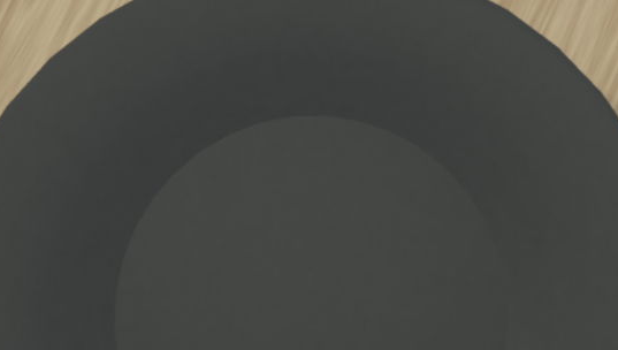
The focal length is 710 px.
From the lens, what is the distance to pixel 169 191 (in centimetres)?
19.0

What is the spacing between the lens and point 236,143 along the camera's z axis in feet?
0.625

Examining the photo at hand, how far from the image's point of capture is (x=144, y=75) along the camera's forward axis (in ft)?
0.601

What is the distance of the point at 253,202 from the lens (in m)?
0.188

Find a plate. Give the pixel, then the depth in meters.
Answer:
(307,214), 0.187 meters

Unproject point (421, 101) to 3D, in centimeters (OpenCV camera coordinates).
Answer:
(3.0, -1.9, 18.5)

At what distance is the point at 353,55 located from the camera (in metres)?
0.185

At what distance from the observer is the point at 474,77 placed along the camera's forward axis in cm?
18.0

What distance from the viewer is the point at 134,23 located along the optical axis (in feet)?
0.588

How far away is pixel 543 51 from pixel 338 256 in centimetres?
7.4

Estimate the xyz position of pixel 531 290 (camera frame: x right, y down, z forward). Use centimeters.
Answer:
(5.7, 3.0, 18.0)

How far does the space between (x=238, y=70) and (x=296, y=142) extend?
24 mm

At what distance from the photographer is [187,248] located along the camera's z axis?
0.188 m
